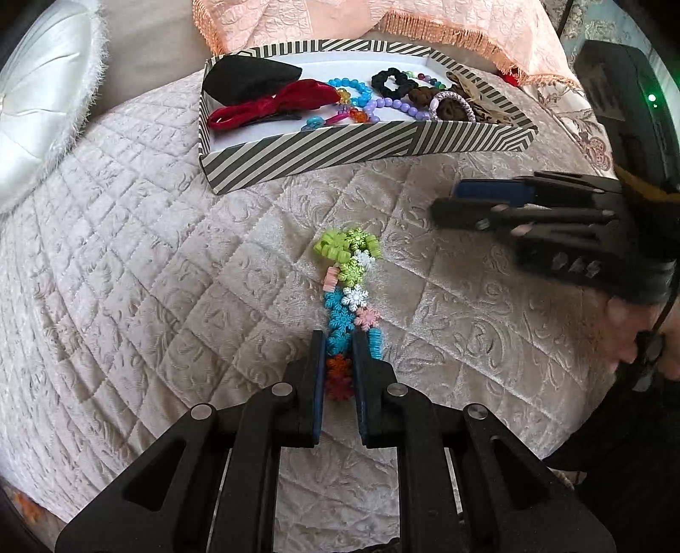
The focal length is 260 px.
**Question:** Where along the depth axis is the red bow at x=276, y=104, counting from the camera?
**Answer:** 0.160 m

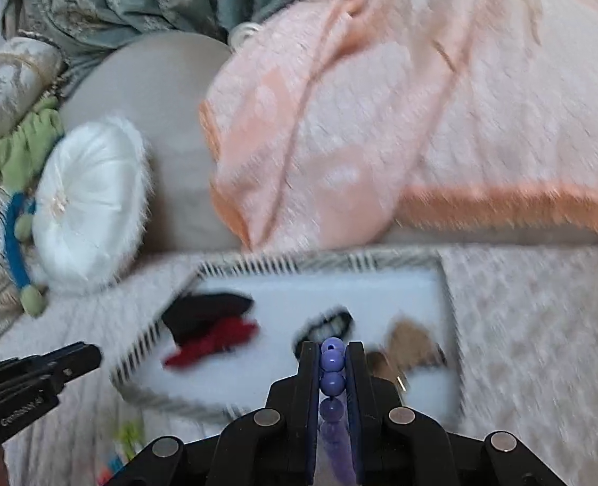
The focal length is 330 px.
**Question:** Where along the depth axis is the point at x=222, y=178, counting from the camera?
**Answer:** 0.459 m

